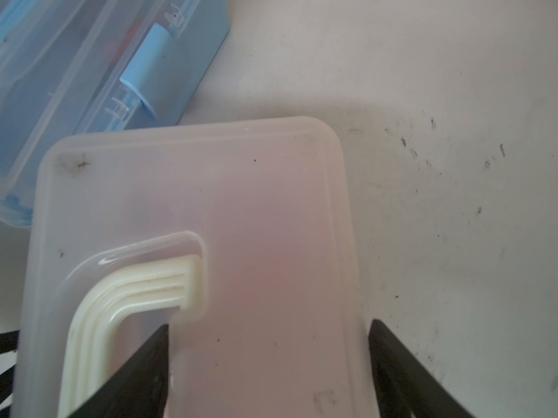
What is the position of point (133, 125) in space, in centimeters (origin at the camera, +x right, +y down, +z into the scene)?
(-11.2, -6.0, 17.0)

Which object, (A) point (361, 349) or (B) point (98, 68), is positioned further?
(B) point (98, 68)

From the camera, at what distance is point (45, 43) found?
0.120m

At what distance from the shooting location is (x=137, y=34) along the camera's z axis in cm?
15.7

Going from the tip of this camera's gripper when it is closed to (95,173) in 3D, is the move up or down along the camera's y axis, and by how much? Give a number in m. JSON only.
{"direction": "up", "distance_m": 0.066}

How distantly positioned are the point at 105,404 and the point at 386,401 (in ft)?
0.289

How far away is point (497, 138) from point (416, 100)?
3.42 inches

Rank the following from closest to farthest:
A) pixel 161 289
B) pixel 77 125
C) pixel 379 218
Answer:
pixel 161 289, pixel 77 125, pixel 379 218

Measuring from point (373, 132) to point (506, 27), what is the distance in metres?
0.208

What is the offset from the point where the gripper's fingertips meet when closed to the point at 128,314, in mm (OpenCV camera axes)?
(-57, -8, 1)

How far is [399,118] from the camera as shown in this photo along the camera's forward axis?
255mm

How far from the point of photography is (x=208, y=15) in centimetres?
20.6

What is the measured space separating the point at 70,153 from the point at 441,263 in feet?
0.945

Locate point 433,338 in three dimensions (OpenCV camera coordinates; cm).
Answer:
(13.2, 10.4, 21.5)

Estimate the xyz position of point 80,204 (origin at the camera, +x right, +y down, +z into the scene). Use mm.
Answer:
(-92, -2, 101)

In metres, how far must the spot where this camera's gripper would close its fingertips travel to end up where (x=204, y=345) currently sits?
0.024

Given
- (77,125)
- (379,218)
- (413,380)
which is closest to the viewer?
(413,380)

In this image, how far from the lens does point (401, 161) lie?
0.246 metres

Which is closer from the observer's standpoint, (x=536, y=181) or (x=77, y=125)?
(x=77, y=125)

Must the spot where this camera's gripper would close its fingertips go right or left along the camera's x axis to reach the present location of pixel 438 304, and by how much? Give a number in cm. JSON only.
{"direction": "right", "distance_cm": 14.7}

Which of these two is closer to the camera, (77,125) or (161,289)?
(161,289)

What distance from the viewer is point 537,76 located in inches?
10.94

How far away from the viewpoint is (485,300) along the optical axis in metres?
0.225

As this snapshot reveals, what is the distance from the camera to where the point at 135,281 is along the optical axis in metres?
0.096

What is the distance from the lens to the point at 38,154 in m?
0.129

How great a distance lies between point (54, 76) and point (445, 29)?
0.377 m

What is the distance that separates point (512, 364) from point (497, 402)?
32mm
